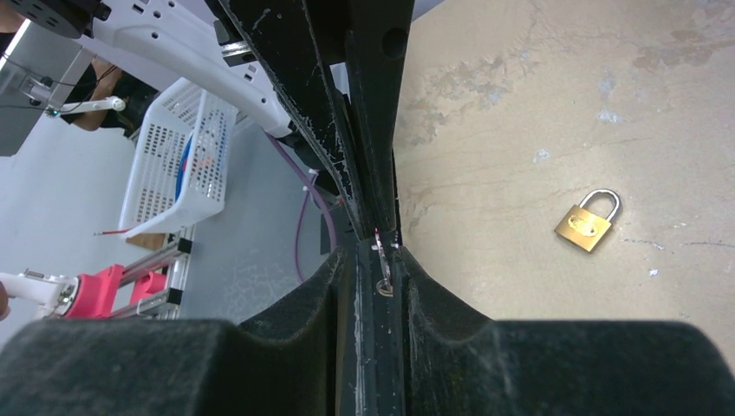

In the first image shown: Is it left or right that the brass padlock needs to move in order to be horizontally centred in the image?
Left

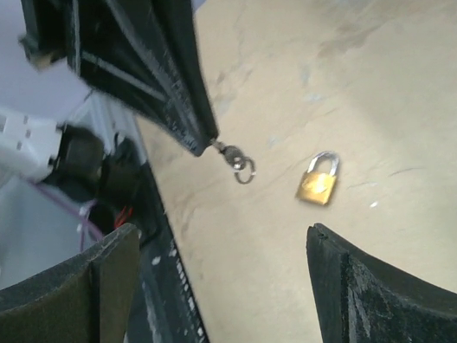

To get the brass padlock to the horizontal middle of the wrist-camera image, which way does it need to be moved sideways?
Left

